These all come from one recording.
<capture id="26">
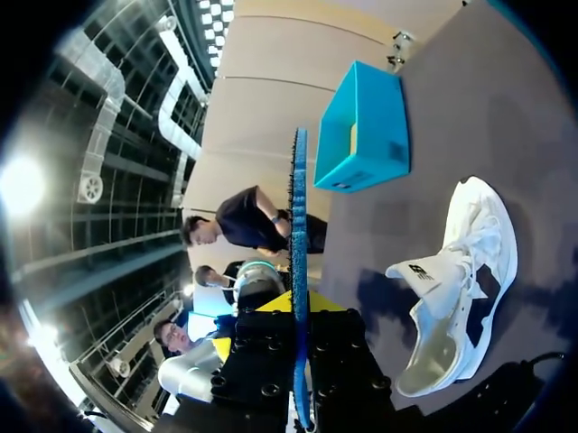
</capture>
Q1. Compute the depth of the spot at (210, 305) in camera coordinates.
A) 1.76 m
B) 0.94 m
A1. A) 1.76 m

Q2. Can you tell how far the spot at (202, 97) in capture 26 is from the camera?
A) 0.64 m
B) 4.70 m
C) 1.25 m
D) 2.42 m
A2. B) 4.70 m

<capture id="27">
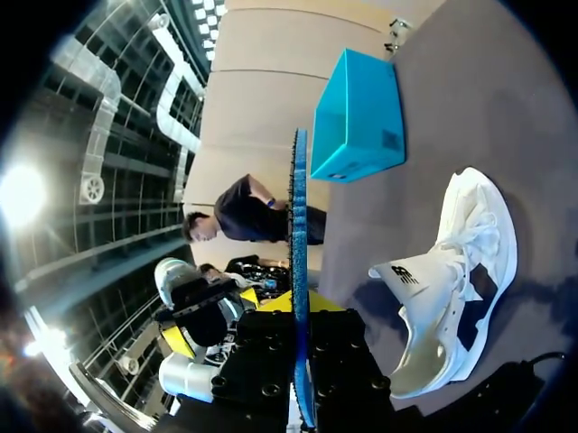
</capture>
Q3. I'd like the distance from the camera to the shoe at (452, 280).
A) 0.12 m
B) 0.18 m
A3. A) 0.12 m

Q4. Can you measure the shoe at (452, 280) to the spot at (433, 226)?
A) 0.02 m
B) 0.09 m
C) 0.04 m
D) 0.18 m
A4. D) 0.18 m

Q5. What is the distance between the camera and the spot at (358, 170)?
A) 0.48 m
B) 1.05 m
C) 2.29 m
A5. A) 0.48 m

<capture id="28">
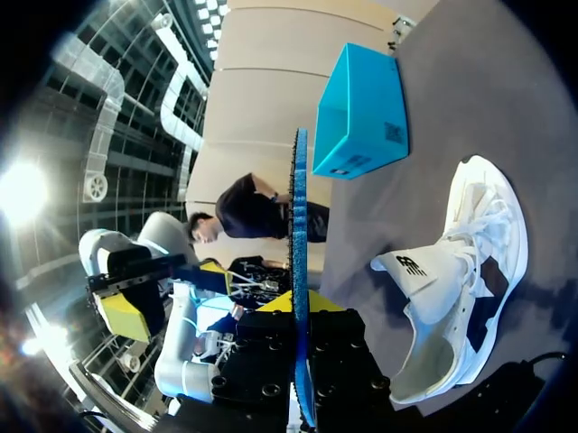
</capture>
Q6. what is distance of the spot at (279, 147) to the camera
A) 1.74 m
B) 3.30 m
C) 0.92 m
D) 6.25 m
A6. A) 1.74 m

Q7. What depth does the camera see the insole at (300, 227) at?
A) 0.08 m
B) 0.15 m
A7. A) 0.08 m

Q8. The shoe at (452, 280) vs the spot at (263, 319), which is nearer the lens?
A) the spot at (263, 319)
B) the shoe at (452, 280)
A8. A) the spot at (263, 319)

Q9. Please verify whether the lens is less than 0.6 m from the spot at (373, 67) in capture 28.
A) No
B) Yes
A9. B) Yes

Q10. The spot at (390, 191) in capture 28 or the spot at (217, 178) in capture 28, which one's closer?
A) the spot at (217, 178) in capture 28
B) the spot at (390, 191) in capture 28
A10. B) the spot at (390, 191) in capture 28

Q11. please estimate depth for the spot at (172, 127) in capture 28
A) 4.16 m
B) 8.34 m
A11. A) 4.16 m

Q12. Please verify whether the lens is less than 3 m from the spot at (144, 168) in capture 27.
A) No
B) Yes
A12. A) No

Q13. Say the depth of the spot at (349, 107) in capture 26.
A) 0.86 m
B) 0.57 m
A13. B) 0.57 m

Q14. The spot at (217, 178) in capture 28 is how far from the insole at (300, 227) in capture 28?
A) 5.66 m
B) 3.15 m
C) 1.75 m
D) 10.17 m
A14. C) 1.75 m

